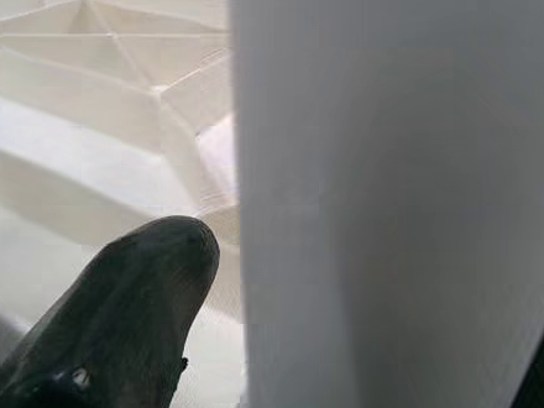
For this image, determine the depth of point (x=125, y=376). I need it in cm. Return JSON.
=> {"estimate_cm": 6.5}
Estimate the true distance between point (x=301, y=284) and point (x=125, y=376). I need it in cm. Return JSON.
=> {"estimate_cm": 2.5}
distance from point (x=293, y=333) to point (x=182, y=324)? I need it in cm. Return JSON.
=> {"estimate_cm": 2.3}
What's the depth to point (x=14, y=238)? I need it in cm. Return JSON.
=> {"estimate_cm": 17.8}
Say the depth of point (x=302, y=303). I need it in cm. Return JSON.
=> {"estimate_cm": 6.3}
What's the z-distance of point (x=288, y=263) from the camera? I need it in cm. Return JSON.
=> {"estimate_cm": 6.2}
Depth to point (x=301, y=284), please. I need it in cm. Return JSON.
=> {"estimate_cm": 6.2}
